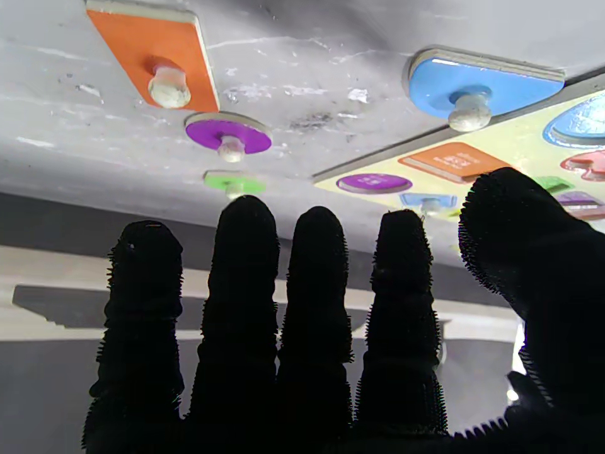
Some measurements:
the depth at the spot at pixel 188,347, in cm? 49.4
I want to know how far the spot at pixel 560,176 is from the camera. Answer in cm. 19.2
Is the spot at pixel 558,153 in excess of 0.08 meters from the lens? yes
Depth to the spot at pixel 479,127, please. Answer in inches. 5.0
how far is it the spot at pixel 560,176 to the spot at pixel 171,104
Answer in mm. 203
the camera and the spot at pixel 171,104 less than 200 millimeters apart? yes
